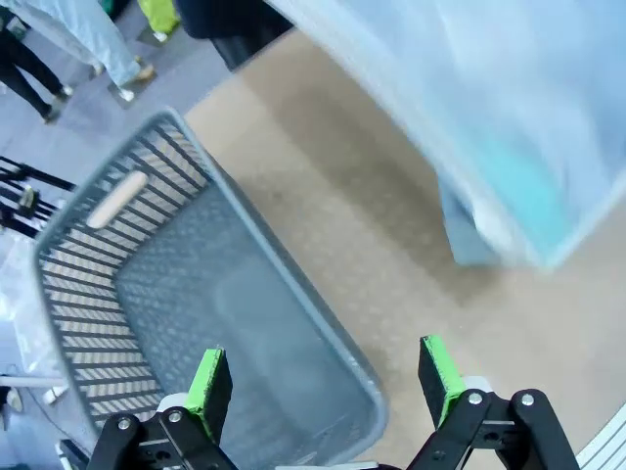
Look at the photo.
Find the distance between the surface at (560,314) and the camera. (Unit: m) Looks like 0.268 m.
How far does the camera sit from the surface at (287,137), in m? Close to 0.385 m.
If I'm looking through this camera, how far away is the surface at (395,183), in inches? Looks like 13.4 in.
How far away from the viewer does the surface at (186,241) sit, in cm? Around 37.9 cm.
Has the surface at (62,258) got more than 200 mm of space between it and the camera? yes
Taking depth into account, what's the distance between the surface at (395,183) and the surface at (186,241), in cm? I get 23.4 cm.
